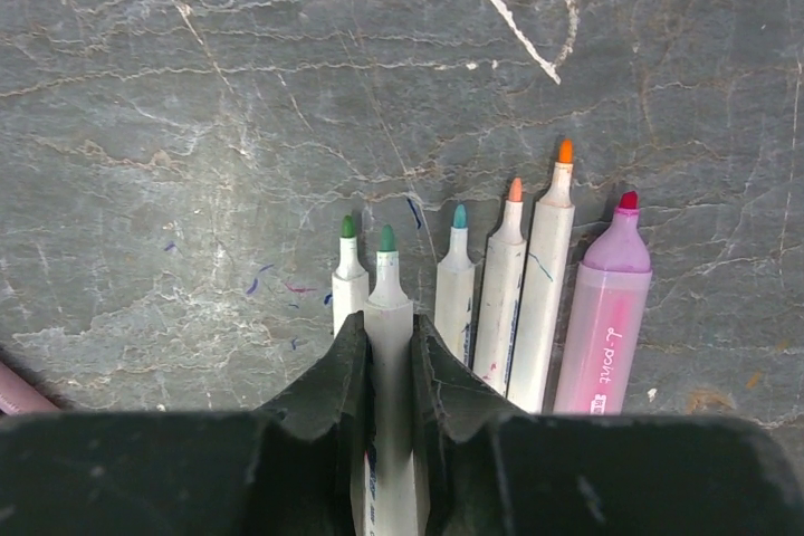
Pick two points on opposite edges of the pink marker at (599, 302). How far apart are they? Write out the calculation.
True span ≈ 2.2 cm
Edges: (573, 297), (642, 312)
Apparent span = √((642 - 573)² + (312 - 297)²) = 71 px
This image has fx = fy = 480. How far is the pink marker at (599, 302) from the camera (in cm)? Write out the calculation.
Distance = focal length · true span / apparent span = 480 · 2.2 / 71 = 14.9 cm
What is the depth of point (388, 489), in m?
0.119
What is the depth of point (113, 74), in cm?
15.1
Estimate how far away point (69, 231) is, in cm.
16.7
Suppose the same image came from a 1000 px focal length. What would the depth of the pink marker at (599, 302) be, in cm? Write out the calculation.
Distance = focal length · true span / apparent span = 1000 · 2.2 / 71 = 31.0 cm
